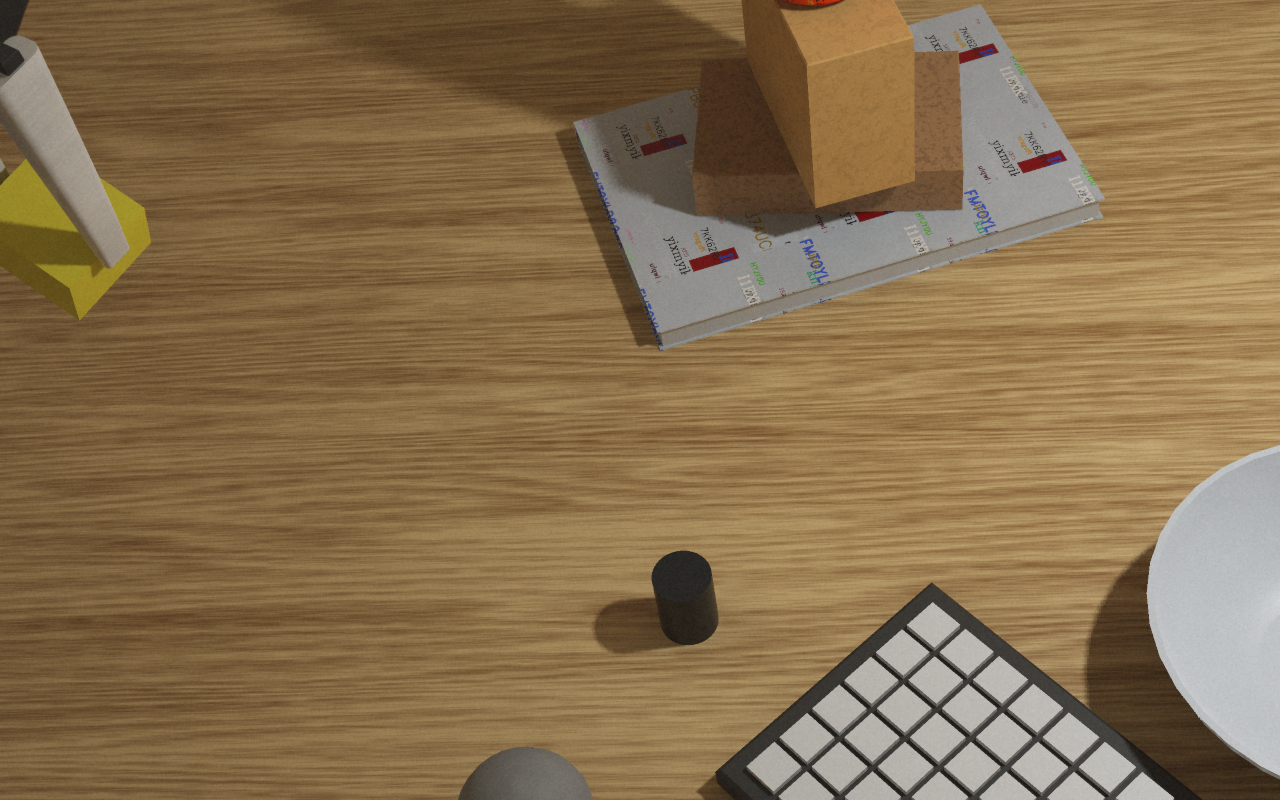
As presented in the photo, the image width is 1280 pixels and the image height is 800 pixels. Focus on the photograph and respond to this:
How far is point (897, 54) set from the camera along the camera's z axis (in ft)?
2.88

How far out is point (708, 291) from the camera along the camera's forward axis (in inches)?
37.72

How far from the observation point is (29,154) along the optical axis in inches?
27.51

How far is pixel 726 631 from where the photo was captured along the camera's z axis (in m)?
0.85

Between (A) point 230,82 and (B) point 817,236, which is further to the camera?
(A) point 230,82

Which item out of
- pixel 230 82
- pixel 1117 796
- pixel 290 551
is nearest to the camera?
pixel 1117 796

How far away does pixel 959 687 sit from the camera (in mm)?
806

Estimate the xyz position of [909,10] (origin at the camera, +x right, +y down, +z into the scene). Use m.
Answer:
(0.153, -0.221, 1.090)

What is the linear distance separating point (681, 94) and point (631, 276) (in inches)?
4.83

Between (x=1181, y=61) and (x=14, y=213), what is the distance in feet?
2.03

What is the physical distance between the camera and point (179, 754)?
846 millimetres

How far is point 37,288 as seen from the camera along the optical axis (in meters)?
0.78

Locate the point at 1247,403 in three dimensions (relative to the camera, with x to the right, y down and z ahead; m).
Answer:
(0.284, 0.002, 0.896)

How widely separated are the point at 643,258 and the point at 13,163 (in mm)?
385

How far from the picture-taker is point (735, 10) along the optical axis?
1.11m

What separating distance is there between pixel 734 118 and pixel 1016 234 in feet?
0.51

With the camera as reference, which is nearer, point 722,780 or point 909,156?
point 722,780
